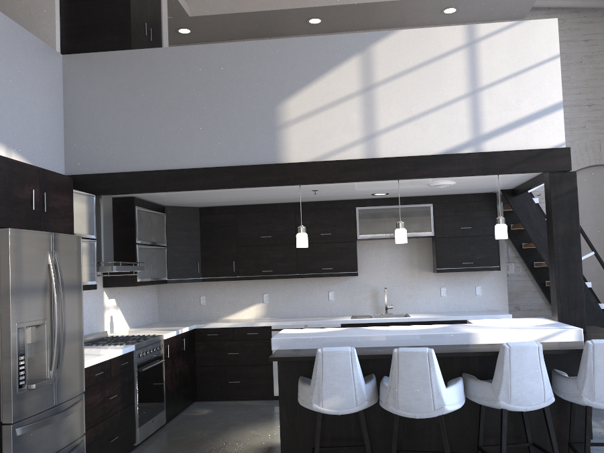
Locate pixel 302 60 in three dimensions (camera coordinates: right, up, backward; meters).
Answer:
(0.00, 1.44, -5.22)

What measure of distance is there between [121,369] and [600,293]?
232 inches

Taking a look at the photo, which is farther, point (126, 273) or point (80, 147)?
point (126, 273)

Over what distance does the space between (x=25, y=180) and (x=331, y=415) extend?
2658 millimetres

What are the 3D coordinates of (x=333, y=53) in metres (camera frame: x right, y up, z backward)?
(0.27, 1.50, -5.19)

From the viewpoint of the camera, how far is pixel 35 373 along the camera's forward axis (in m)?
3.63

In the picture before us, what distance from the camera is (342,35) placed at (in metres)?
5.19

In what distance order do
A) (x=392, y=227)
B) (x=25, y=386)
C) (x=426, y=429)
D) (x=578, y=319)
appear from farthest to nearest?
(x=392, y=227), (x=578, y=319), (x=426, y=429), (x=25, y=386)

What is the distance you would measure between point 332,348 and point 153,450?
207 centimetres

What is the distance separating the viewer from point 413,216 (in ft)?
22.9

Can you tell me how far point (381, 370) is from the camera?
4.40 m

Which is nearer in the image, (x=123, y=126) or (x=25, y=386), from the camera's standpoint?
(x=25, y=386)

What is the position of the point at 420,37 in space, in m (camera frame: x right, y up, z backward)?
(1.02, 1.62, -5.12)

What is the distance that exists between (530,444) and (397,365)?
1280 mm

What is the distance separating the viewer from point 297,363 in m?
4.47

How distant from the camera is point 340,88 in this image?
203 inches

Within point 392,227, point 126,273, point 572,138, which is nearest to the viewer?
point 126,273

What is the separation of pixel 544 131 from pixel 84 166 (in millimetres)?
4005

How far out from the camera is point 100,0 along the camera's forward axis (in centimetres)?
551

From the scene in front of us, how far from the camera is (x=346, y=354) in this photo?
3.90 metres

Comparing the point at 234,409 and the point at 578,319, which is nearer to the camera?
the point at 578,319

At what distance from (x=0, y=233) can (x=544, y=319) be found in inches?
166

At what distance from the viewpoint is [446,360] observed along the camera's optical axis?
435 centimetres
